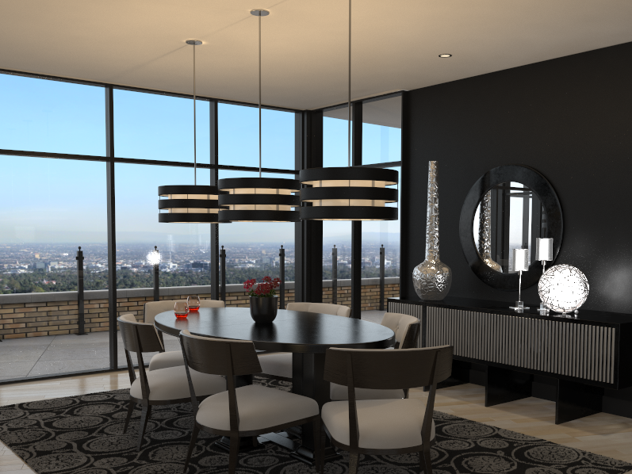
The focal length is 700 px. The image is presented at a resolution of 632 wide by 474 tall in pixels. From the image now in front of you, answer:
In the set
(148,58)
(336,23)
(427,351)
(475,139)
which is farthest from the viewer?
(475,139)

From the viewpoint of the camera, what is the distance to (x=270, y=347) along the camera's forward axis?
3.67 meters

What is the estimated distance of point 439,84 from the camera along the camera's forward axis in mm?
6553

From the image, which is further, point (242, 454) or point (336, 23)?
point (336, 23)

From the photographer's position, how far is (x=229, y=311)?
16.9 ft

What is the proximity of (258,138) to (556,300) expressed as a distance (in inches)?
158

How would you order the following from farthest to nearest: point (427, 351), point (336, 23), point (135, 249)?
point (135, 249) → point (336, 23) → point (427, 351)

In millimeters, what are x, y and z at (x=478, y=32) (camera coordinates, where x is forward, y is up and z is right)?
(4896, 1413, 1126)

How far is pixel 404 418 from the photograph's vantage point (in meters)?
3.41

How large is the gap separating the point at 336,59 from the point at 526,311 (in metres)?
2.49

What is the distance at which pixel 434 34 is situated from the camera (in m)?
4.97

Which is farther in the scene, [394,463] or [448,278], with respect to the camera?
[448,278]

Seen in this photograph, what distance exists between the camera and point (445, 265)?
6047mm

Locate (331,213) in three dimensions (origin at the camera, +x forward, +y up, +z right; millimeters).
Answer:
(3577, 117, 78)

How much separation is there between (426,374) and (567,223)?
8.93 feet

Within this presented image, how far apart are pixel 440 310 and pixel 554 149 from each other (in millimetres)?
1574

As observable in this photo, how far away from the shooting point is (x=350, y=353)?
3.21 m

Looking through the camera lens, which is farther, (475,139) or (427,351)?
(475,139)

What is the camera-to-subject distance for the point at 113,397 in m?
5.60

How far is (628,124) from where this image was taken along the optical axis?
16.6ft

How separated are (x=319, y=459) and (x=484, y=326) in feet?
6.79

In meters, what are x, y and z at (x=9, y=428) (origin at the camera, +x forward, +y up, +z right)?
(4.73, -1.29, -2.06)

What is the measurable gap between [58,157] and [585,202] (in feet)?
15.0
